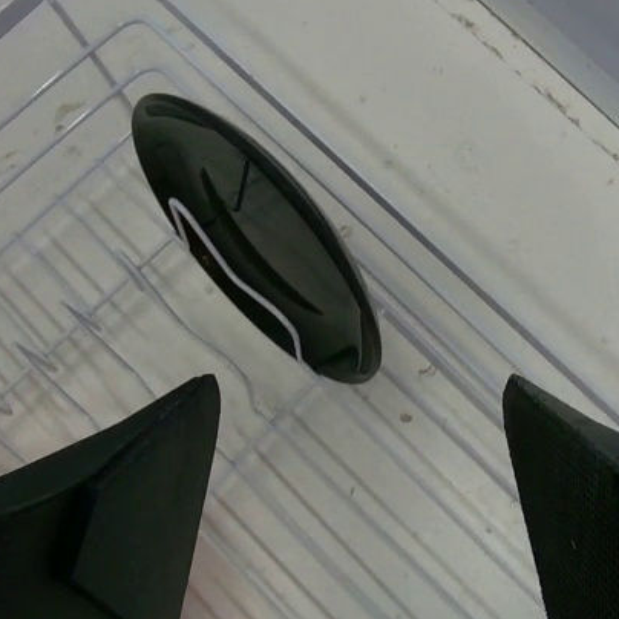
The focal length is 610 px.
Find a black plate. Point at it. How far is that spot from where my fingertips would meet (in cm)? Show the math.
Where the fingertips would meet: pixel (355, 373), depth ≈ 14.9 cm
Black plate: pixel (276, 241), depth ≈ 23.4 cm
Forward = object depth - fingertip depth = 23.4 - 14.9 = 8.5 cm
Right of the fingertips ≈ -3.2 cm
Down from the fingertips ≈ -4.1 cm
Total distance = √(forward² + right² + down²) = √(8.5² + (-3.2)² + (-4.1)²) = 10.0 cm
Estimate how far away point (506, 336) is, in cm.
33.1
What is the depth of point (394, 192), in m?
0.346
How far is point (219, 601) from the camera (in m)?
0.306
